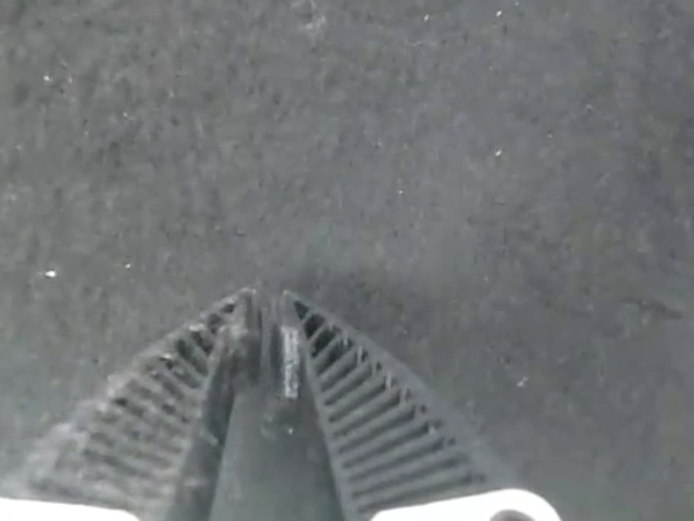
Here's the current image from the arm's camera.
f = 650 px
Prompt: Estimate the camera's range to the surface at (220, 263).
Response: 15.0 cm

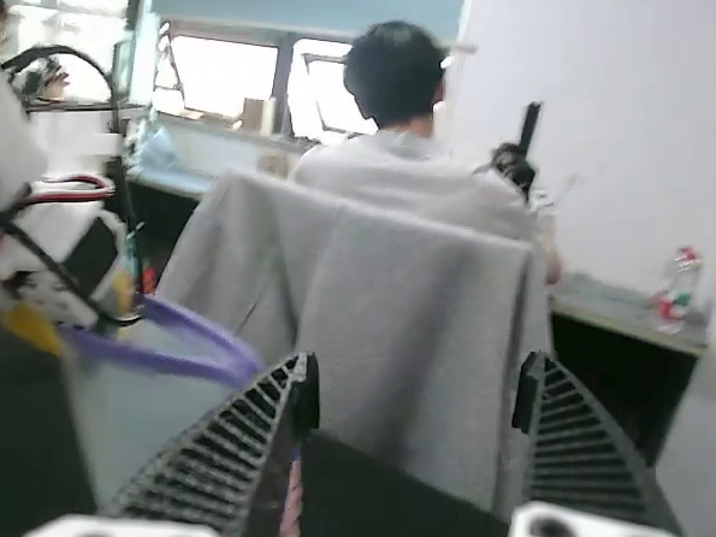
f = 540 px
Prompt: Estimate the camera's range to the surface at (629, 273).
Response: 165.2 cm

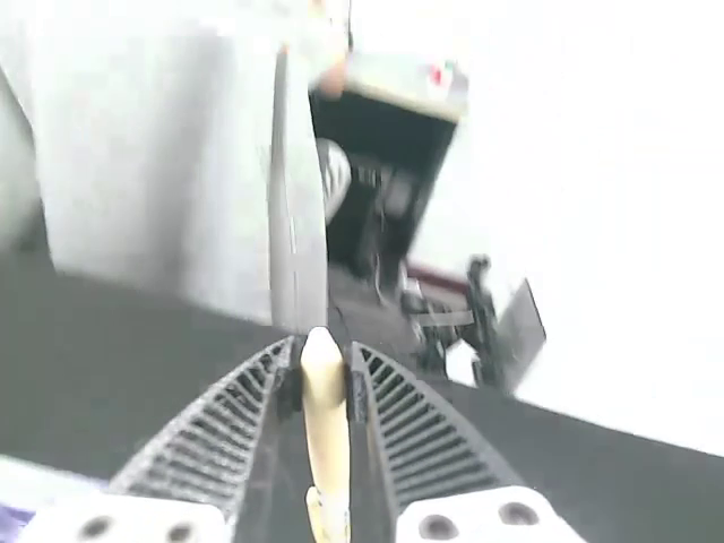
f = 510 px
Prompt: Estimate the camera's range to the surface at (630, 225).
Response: 104.0 cm

